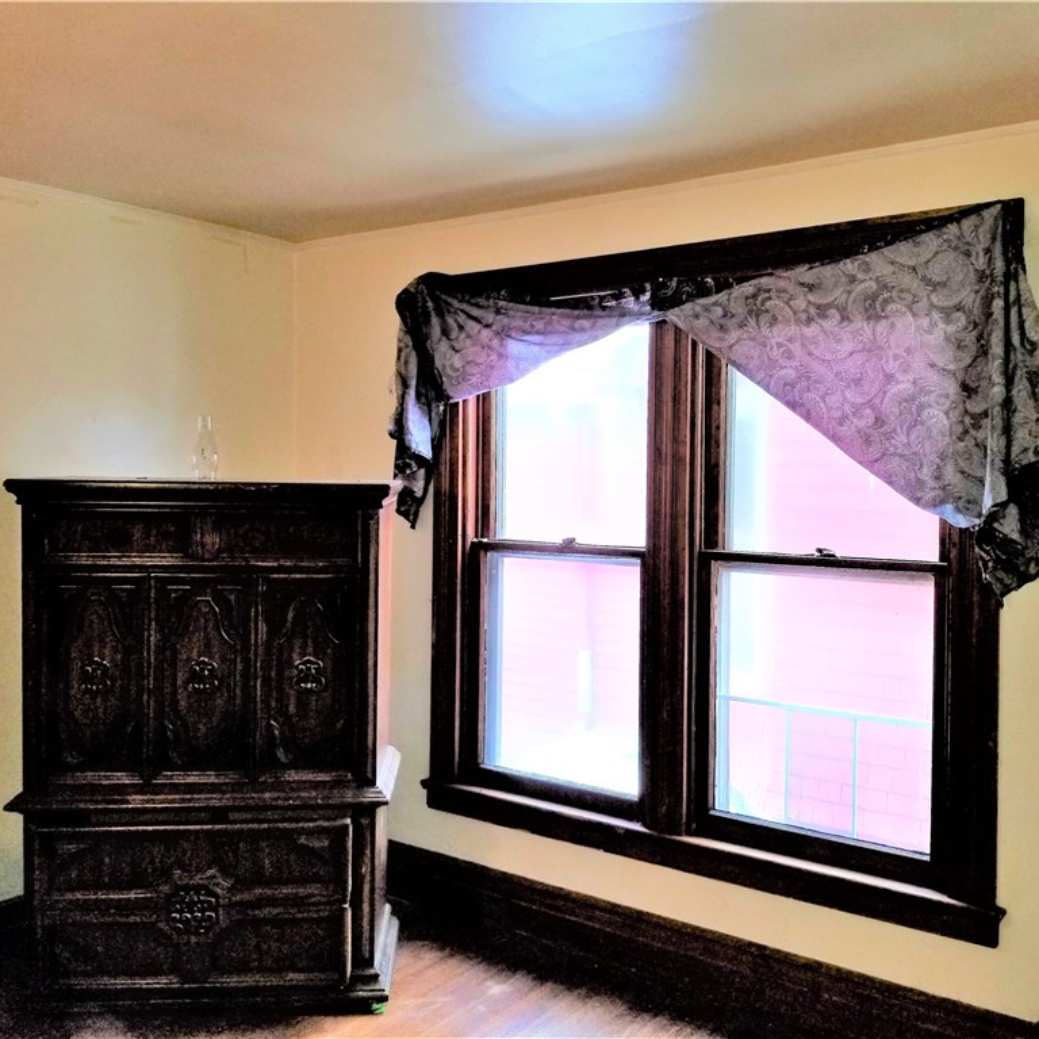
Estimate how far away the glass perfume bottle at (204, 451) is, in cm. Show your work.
Opposite edges: (205, 413), (205, 481)
Physical span ≈ 20.1 cm
Span in the image = 481 − 413 = 68 px
Focal length ≈ 1040 px
Distance from the camera = focal length × physical span / span in the image = 1040 × 20.1 / 68 = 307.4 cm
